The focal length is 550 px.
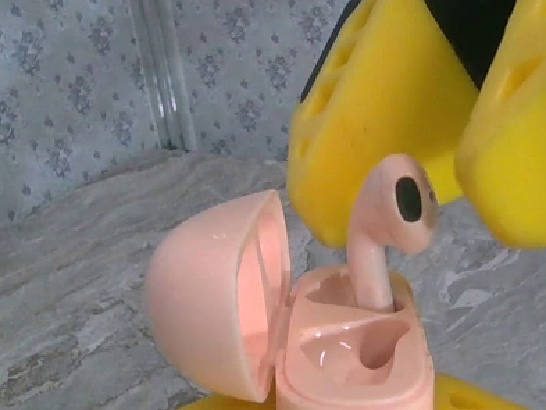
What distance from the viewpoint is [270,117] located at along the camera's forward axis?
80.6cm

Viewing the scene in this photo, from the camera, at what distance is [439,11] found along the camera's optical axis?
123 mm

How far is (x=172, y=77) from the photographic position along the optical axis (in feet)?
2.768

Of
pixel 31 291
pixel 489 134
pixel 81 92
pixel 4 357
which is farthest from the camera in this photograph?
pixel 81 92

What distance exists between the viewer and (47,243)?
58.7 cm

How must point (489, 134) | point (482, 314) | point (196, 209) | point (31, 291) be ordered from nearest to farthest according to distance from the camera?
1. point (489, 134)
2. point (482, 314)
3. point (31, 291)
4. point (196, 209)

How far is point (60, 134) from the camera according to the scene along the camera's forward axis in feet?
2.358

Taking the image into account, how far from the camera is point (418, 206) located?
73 millimetres

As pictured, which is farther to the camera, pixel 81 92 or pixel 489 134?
pixel 81 92

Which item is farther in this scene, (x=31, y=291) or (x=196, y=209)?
(x=196, y=209)

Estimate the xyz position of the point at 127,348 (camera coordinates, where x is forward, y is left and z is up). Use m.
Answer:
(0.418, 0.106, -0.106)

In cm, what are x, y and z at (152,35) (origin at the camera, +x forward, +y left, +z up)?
(81.3, 17.2, 24.4)

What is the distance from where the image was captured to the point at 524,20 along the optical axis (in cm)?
6.5

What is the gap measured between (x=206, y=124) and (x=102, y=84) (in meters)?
0.165

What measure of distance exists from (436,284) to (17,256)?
1.333 ft

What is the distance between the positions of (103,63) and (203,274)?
0.754 meters

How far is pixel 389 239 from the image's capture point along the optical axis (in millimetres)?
75

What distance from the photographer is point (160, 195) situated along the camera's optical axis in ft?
2.189

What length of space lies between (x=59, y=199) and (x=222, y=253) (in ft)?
2.172

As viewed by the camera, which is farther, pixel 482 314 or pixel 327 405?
pixel 482 314

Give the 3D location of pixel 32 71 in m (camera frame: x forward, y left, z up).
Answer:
(0.674, 0.278, 0.156)

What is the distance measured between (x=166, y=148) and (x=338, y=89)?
79.4cm
